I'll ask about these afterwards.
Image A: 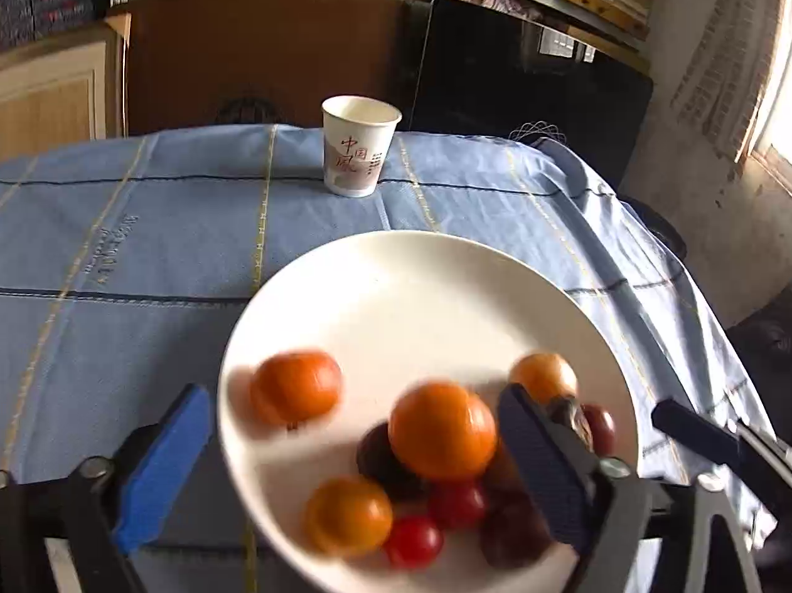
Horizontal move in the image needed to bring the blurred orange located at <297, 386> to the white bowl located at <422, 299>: right.
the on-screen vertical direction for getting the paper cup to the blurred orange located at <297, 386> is down
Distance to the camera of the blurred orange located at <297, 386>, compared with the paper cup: closer.
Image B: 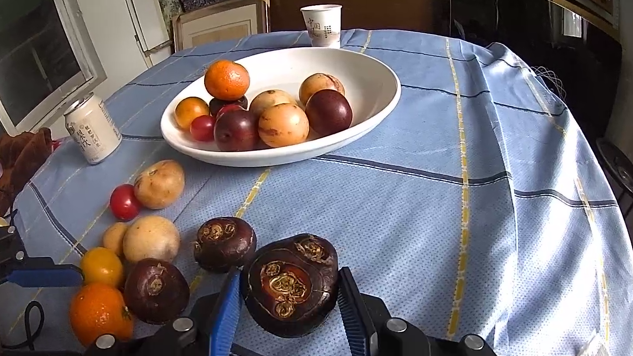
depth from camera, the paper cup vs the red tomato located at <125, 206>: farther
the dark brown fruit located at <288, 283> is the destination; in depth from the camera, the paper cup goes closer
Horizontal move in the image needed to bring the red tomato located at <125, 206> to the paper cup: right.
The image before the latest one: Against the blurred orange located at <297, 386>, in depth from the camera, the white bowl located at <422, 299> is farther.
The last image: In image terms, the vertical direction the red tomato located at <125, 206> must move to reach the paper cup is up.
